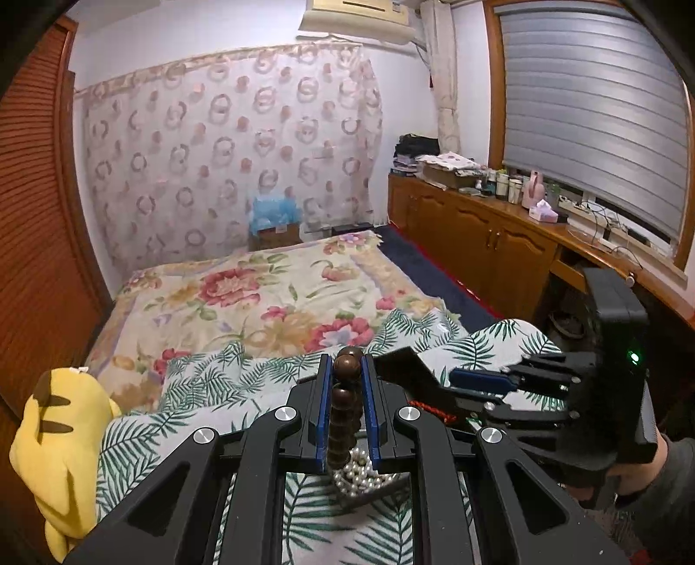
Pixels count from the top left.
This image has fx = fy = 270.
the surface at [319, 82] camera distance (m): 1.49
the surface at [471, 108] distance from lens (m): 1.51
camera-to-surface at [291, 86] distance (m): 1.45
Distance (the surface at [253, 175], the surface at [319, 82]) (m): 0.87
viewer distance to the surface at [472, 325] (m): 0.82
